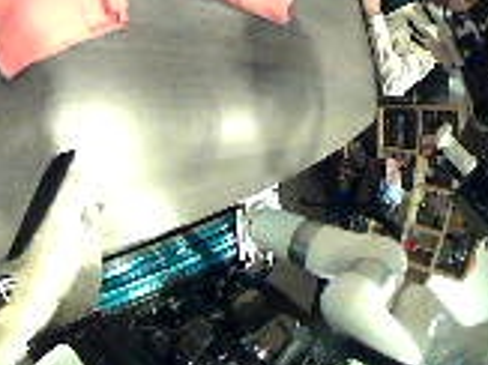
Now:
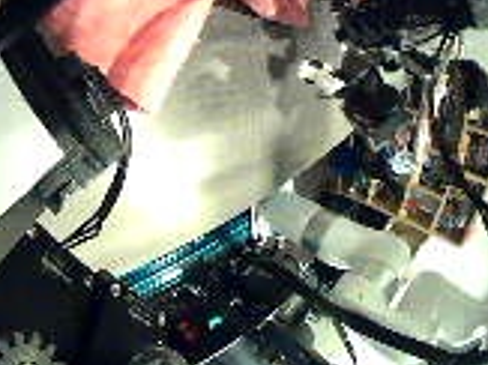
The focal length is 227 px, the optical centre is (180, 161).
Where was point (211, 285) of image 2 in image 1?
[192, 301]
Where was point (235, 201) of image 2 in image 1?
[215, 196]
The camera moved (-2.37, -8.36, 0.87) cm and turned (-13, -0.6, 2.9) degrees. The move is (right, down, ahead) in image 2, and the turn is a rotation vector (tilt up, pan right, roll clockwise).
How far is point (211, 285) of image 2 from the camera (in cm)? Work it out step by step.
In image 1: (192, 301)
Lens distortion: too large to triangulate
Estimated depth ≈ 47.2 cm
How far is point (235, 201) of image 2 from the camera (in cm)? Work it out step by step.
In image 1: (215, 196)
Lens distortion: small
Corrected for the turn = (215, 196) rotated by (13, 0.6, -2.9) degrees = (218, 142)
Shift in y = 142 − 201 = -59 px
Pixels from centre = 142 − 161 = -19 px
Depth = (focal length × move down − pixels from centre × move ahead) / shift = (227 × (-8.36) − (-19) × 0.87) / (-59) = (-1897.72 − (-16.53)) / (-59) = -1881.19 / (-59) = 31.9 cm
